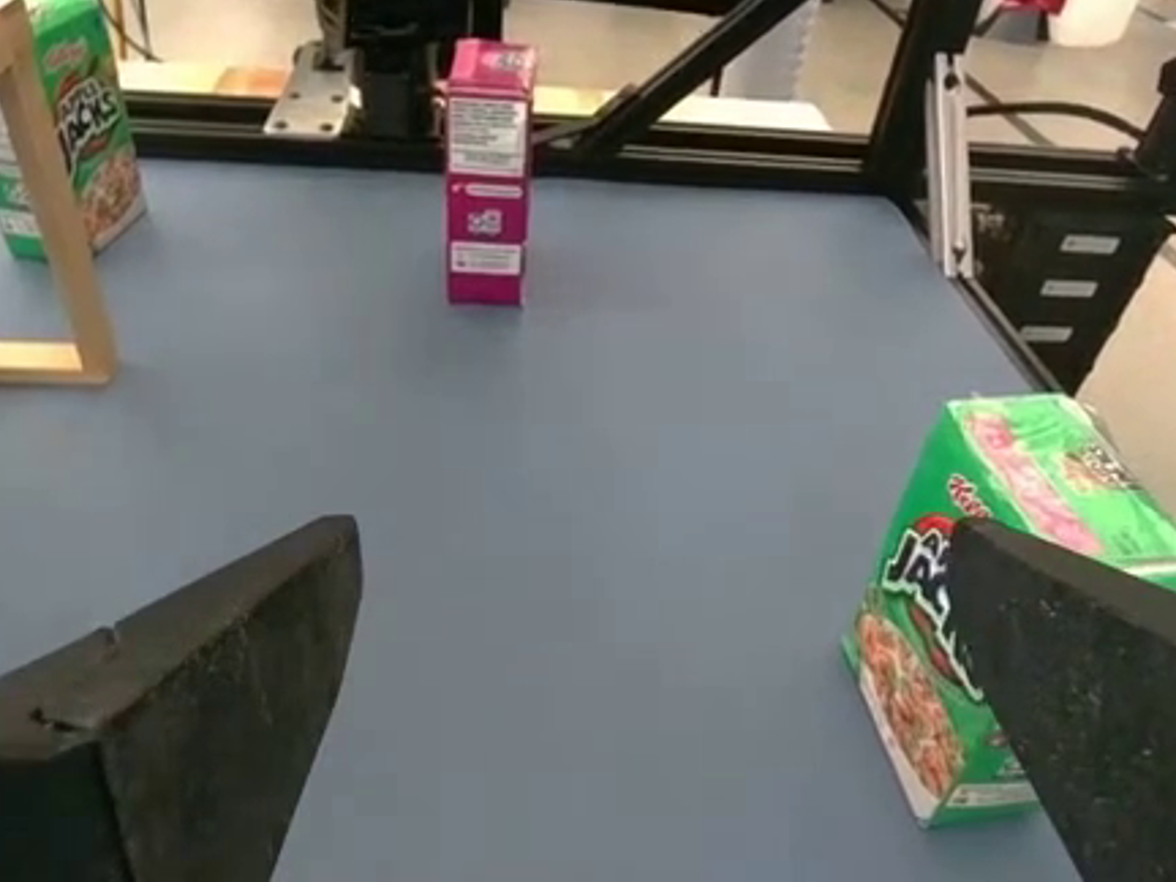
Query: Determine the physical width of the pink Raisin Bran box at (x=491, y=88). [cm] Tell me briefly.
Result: The pink Raisin Bran box at (x=491, y=88): about 4.0 cm.
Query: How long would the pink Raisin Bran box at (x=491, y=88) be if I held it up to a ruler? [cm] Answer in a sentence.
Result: That's around 13.5 cm.
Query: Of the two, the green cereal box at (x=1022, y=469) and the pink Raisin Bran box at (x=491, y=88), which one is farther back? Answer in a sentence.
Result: The pink Raisin Bran box sits farther back.
